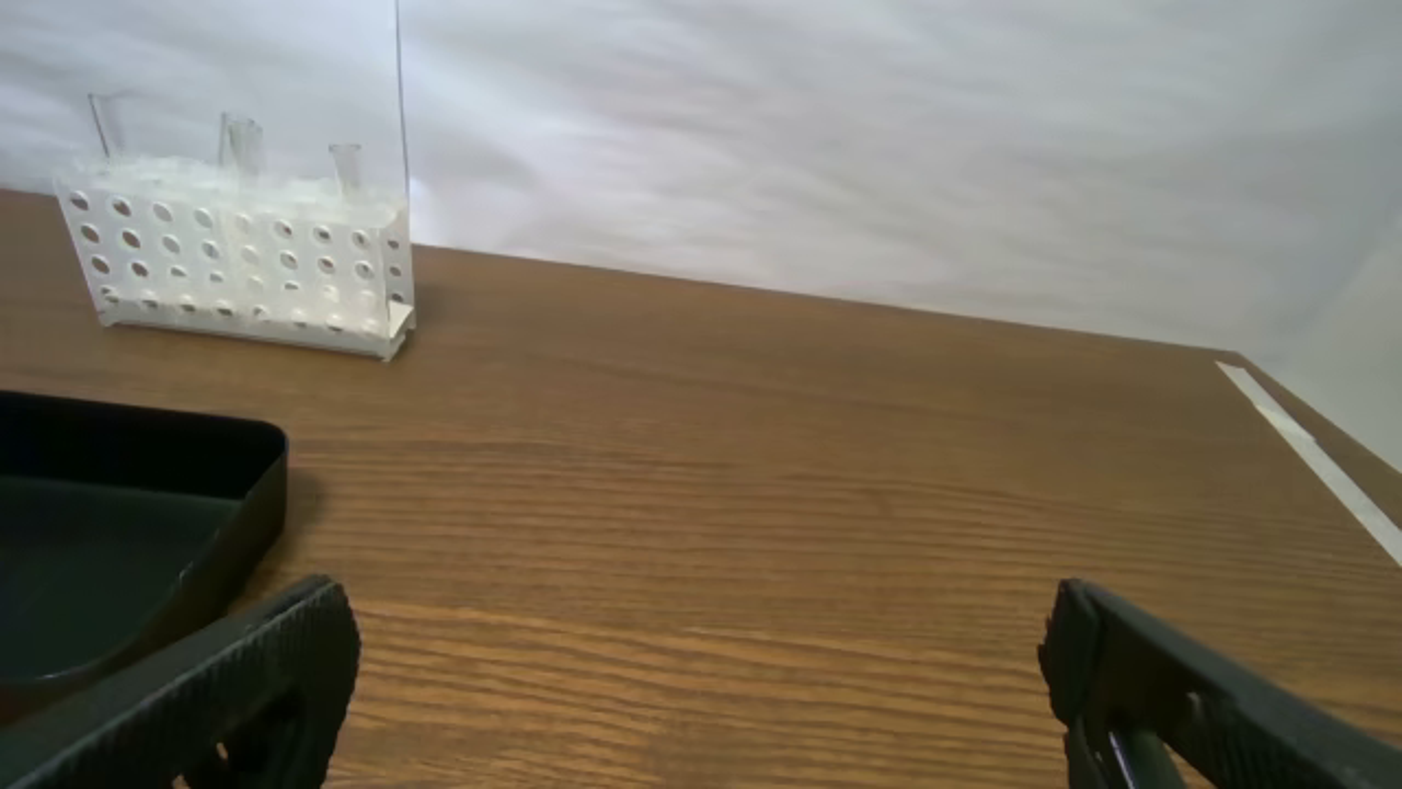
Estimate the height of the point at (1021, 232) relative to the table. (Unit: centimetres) 8.3 cm
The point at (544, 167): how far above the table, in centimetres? 7.8 cm
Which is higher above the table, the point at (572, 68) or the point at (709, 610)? The point at (572, 68)
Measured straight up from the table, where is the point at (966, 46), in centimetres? 21.6 cm
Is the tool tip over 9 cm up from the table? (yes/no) Yes
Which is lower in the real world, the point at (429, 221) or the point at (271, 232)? The point at (429, 221)
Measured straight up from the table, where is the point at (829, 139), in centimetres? 13.4 cm
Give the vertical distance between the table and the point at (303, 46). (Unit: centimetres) 14.2 cm
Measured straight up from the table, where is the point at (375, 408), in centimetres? 0.0 cm
